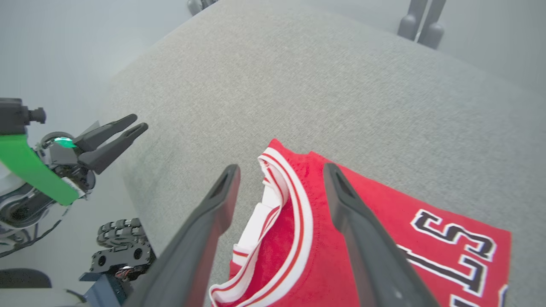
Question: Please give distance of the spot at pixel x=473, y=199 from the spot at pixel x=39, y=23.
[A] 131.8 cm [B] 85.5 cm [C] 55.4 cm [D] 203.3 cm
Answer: [A] 131.8 cm

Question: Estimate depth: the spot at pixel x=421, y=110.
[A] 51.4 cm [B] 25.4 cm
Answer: [B] 25.4 cm

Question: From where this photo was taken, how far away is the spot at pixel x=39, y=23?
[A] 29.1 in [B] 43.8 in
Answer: [A] 29.1 in

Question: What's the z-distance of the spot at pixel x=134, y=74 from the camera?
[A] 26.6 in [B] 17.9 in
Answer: [B] 17.9 in

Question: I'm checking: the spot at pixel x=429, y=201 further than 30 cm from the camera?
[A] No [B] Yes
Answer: [A] No

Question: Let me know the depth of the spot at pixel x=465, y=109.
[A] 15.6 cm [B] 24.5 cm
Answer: [B] 24.5 cm

